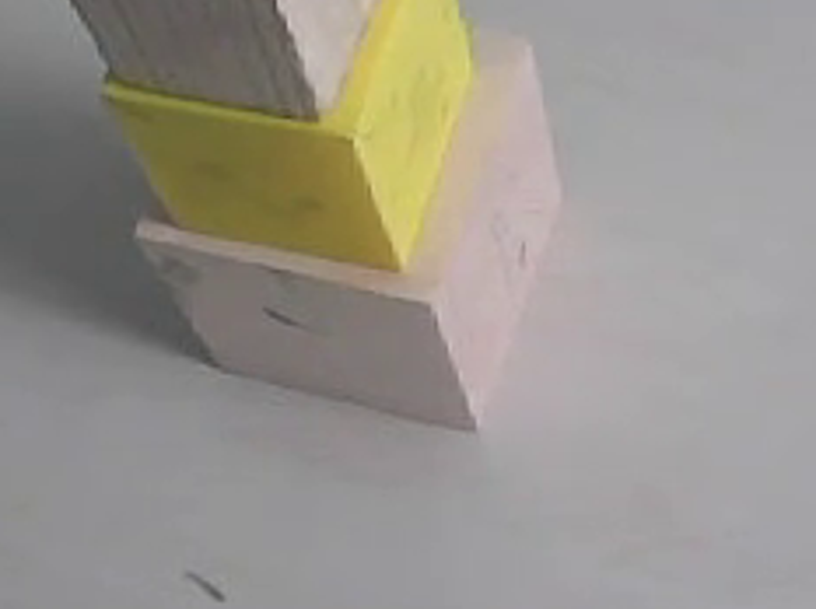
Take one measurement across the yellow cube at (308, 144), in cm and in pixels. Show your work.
Real size ≈ 8.0 cm
Edges: (176, 220), (468, 53)
Size in pixels = √((468 − 176)² + (220 − 53)²) = 336 px
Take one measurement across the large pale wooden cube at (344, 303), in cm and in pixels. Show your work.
Real size ≈ 10.6 cm
Edges: (227, 370), (557, 185)
Size in pixels = √((557 − 227)² + (370 − 185)²) = 378 px
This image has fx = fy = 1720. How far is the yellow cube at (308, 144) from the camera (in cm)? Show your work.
Distance = focal length × real size ÷ size in pixels = 1720 × 8.0 ÷ 336 = 41.0 cm
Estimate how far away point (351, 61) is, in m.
0.361
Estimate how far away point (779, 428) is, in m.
0.457
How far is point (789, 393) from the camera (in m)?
0.461
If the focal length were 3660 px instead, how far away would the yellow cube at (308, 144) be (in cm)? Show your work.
Distance = focal length × real size ÷ size in pixels = 3660 × 8.0 ÷ 336 = 87.1 cm
